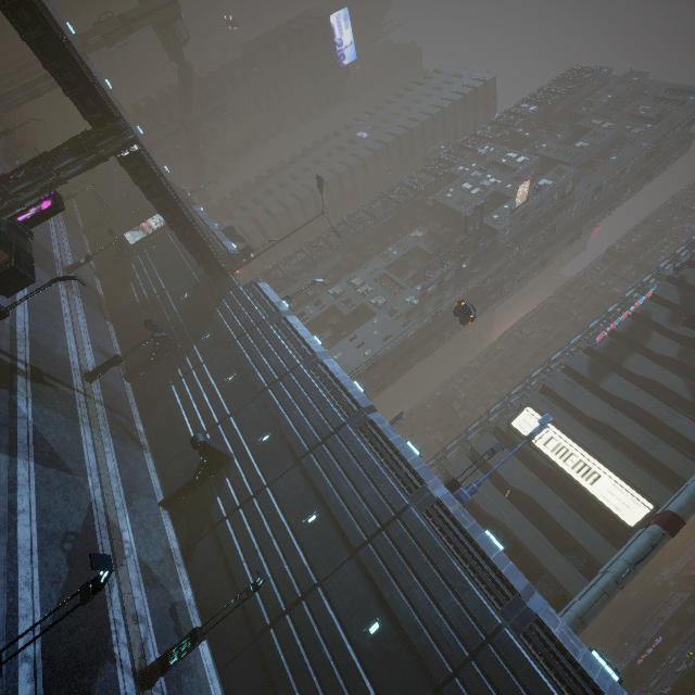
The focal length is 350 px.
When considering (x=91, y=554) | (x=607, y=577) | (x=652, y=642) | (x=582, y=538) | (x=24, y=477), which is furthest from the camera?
(x=652, y=642)

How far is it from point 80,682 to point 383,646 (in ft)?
37.2

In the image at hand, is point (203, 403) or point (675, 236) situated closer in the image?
point (203, 403)

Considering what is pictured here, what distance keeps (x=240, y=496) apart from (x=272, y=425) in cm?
466

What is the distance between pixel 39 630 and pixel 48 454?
7.59 meters

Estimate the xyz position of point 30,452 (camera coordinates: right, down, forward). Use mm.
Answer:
(-13863, 4589, 15219)

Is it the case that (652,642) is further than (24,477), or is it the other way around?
(652,642)

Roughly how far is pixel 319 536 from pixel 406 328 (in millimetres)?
28183

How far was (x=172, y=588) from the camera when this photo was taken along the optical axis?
57.2ft

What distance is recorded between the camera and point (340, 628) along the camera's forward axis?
1609 cm

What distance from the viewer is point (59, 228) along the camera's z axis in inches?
1510

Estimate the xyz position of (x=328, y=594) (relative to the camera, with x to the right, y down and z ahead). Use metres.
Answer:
(-0.93, 12.13, 17.06)

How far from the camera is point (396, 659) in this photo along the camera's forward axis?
49.5 ft

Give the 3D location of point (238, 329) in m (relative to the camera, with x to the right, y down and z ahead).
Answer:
(-9.05, -1.49, 28.81)

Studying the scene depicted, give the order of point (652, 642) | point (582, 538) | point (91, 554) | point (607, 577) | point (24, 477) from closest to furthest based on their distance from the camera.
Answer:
point (91, 554), point (24, 477), point (607, 577), point (582, 538), point (652, 642)

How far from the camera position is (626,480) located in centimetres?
2573

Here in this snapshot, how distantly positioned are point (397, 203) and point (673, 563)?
68227 millimetres

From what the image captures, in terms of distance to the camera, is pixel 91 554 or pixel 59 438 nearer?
pixel 91 554

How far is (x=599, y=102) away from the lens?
184 feet

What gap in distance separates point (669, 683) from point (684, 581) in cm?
1952

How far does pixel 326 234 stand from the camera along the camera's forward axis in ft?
173

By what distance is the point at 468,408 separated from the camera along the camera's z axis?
58781 mm

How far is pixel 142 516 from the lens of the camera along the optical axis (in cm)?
1903
